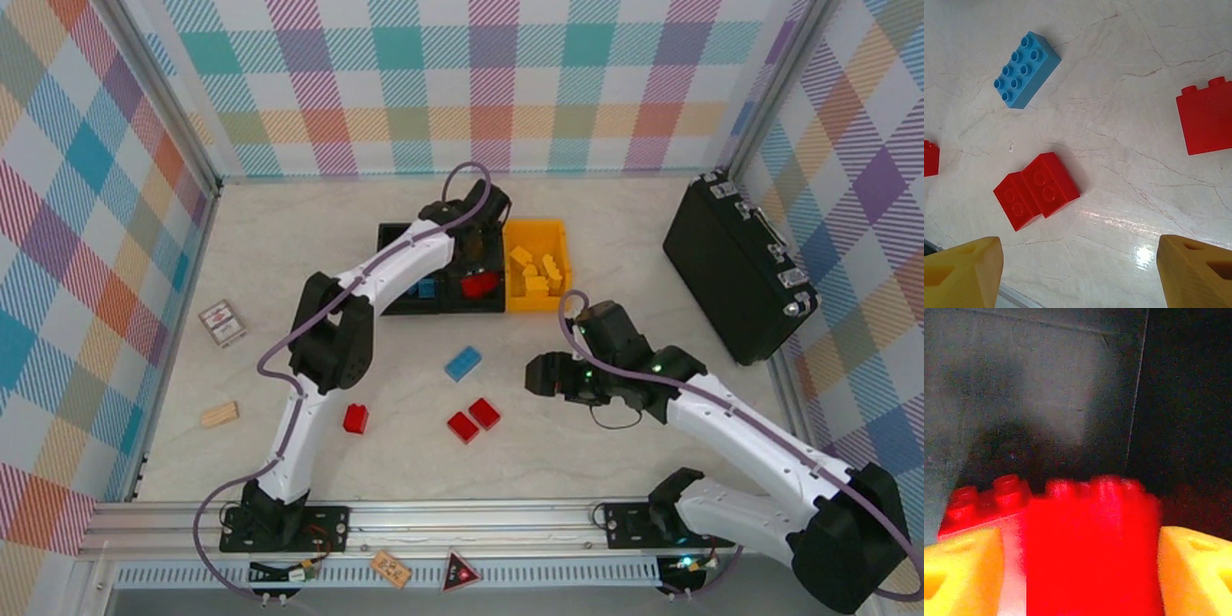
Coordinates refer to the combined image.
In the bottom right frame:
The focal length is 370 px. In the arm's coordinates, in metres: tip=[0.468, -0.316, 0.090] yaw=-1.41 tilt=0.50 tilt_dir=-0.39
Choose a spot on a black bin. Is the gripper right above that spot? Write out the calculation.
Black bin: pixel (1017, 370)
Going straight down, the gripper lands at: (1065, 527)
Offset right in the picture ~ -0.008 m
Offset up in the picture ~ 0.049 m
Picture right, in the arm's axes = (cos(yaw), sin(yaw)) = (cos(-1.41), sin(-1.41)) = (0.160, -0.987)
Picture up, in the arm's axes = (-sin(yaw), cos(yaw)) = (0.987, 0.160)
Move = offset right * picture right + offset up * picture up = -0.008 * (0.160, -0.987) + 0.049 * (0.987, 0.160) = (0.047, 0.016) m
Target = tip + move = (0.468, -0.316) + (0.047, 0.016) = (0.515, -0.300) m
Distance to move = sqrt(0.047**2 + 0.016**2) = 0.050 m
Lined up (within 0.02 m)? 0.050 >= 0.02, so no
